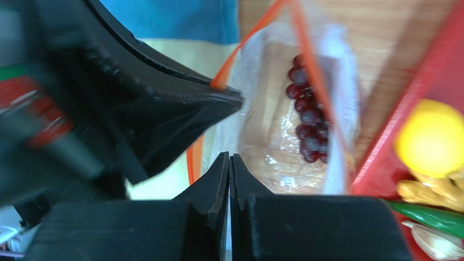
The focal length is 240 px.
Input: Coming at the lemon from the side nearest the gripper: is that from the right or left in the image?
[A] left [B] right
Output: [A]
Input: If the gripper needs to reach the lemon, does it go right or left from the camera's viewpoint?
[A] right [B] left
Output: [A]
